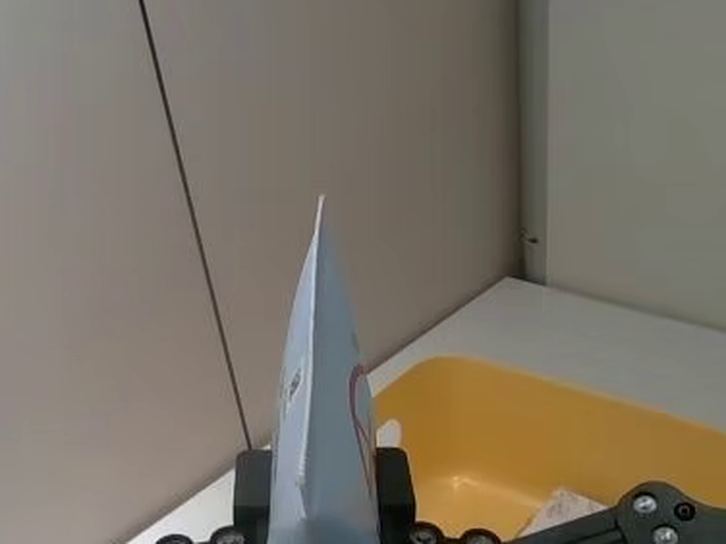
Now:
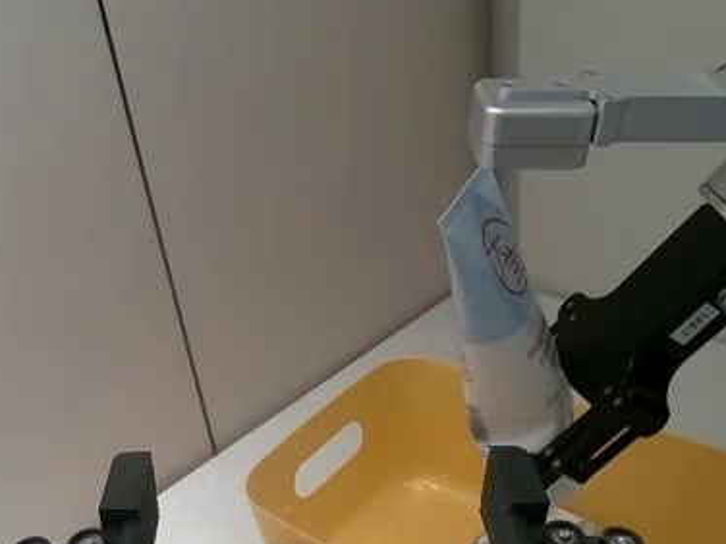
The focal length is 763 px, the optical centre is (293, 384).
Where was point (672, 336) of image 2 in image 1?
moved
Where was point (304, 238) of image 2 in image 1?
[338, 239]
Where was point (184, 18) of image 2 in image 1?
[224, 24]
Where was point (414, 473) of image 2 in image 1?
[451, 469]
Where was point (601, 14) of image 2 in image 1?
[631, 13]
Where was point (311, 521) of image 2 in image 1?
hidden
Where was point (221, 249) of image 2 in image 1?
[258, 251]
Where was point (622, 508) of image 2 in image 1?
hidden
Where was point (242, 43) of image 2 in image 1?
[279, 48]
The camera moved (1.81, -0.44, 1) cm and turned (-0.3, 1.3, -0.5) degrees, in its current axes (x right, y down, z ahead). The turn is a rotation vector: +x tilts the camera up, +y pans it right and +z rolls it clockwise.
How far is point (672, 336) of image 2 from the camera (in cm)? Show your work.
In image 1: it moved, so can't triangulate
Depth ≈ 35.0 cm
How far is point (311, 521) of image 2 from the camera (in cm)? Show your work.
In image 1: hidden, so can't triangulate
Depth ≈ 57.8 cm
